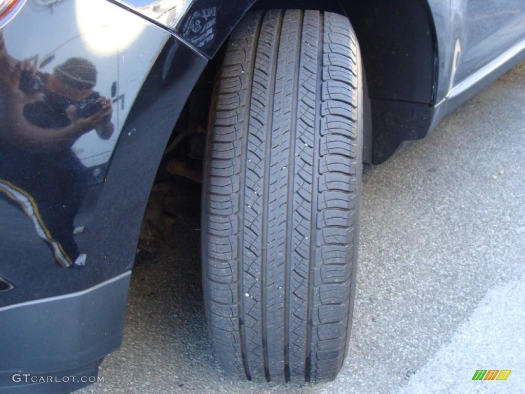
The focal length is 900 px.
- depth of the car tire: 1.4 meters
